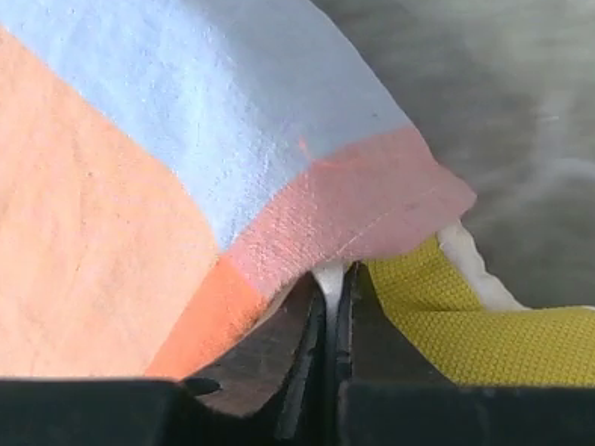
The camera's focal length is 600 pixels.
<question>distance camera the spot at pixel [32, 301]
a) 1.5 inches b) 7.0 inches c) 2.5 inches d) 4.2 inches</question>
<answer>b)</answer>
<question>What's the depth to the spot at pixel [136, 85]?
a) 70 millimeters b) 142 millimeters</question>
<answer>b)</answer>
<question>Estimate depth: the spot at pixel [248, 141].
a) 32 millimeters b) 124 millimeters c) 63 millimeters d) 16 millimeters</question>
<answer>b)</answer>
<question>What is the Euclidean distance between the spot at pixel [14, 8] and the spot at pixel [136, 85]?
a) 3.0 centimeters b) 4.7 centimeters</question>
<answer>b)</answer>
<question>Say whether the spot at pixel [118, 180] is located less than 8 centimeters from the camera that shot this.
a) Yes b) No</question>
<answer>b)</answer>
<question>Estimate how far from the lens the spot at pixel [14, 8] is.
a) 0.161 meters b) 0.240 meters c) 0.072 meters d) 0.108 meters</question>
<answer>a)</answer>
